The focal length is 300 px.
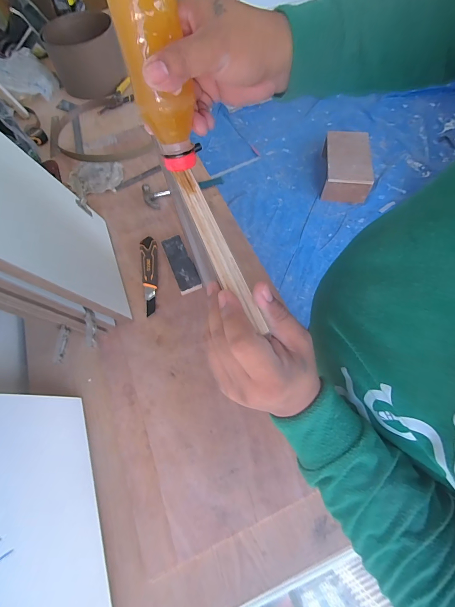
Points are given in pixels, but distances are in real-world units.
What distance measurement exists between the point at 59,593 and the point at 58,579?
0.018 m

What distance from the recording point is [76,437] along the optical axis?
25.89 inches

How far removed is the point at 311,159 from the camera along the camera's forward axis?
71.95 inches

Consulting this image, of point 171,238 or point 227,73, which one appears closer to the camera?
point 227,73

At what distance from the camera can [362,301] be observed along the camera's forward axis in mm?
284

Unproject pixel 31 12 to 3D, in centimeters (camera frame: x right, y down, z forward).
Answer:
(-86.3, -128.2, 117.6)

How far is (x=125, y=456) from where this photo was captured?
62.7 centimetres

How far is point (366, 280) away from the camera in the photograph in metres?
0.281

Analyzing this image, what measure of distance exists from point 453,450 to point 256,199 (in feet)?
5.396

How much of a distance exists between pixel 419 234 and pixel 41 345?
822mm

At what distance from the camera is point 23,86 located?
1.075m

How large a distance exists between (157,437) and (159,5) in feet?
2.172

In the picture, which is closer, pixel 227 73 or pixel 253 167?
pixel 227 73

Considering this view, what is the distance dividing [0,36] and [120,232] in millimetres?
1240

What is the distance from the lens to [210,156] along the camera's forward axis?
178.1cm

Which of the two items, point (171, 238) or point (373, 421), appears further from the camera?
point (171, 238)

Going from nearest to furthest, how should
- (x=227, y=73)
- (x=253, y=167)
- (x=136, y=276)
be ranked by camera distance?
1. (x=227, y=73)
2. (x=136, y=276)
3. (x=253, y=167)

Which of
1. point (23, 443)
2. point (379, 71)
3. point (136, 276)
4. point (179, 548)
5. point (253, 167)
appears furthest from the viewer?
point (253, 167)

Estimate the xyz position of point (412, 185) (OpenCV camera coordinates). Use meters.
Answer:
(1.026, -0.669, 1.658)

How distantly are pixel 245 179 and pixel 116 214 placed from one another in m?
1.096

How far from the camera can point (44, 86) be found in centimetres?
111.6

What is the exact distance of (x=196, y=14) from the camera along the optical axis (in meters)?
0.212

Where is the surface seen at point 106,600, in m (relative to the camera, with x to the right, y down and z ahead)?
(-0.200, 0.480, 0.542)
